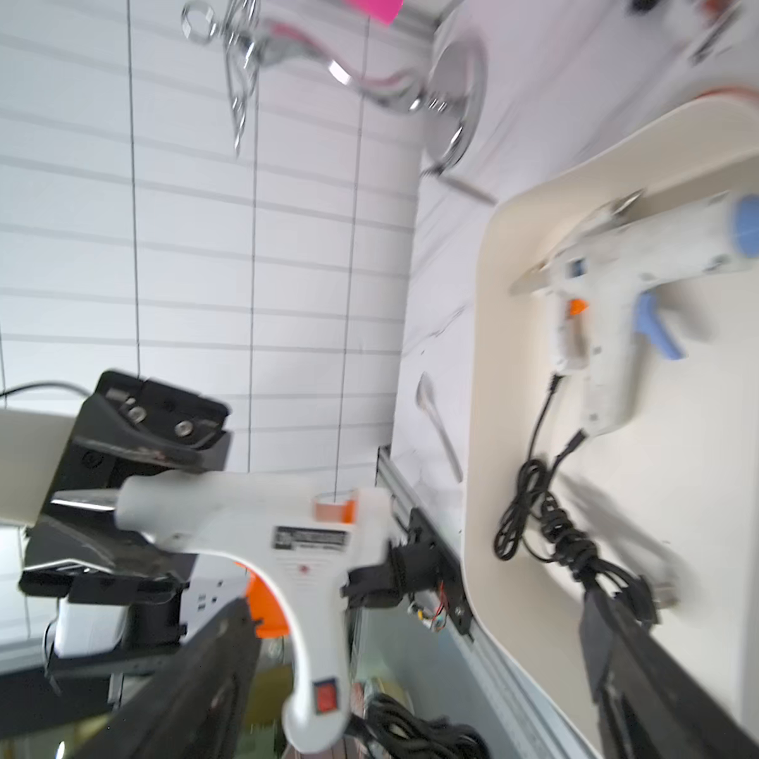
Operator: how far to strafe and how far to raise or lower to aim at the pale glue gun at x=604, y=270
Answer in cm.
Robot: 12.4 centimetres to the right / 1.7 centimetres up.
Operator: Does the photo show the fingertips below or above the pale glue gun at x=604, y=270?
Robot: Below.
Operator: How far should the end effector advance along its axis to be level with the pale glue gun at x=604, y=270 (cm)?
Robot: 24.1 centimetres.
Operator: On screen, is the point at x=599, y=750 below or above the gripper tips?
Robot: Below.
